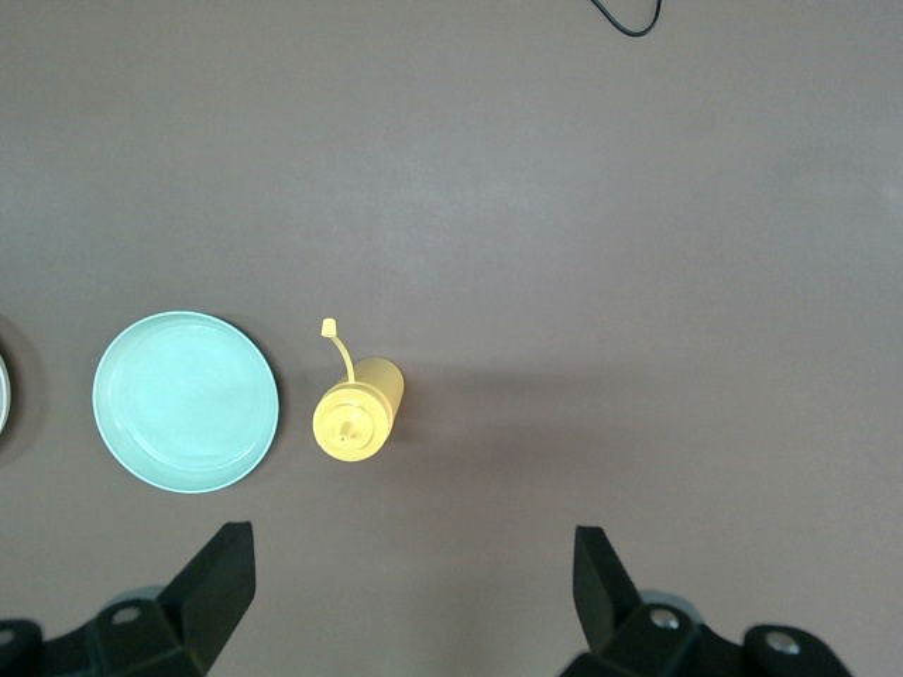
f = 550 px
Is the mint-green plate near 186,398 too wide for a 40 centimetres grip?

nope

From the camera's view, does the mint-green plate near 186,398 sit to the right or to the left of the yellow squeeze bottle?

left

